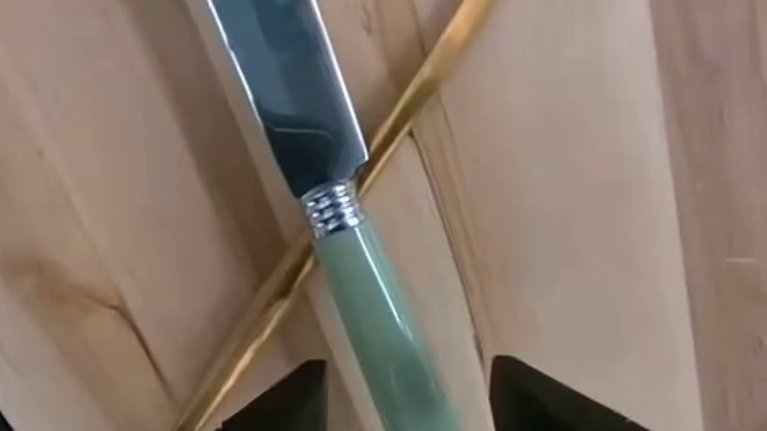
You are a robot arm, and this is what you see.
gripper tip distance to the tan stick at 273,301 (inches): 1.7
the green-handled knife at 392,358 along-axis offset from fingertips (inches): 0.2
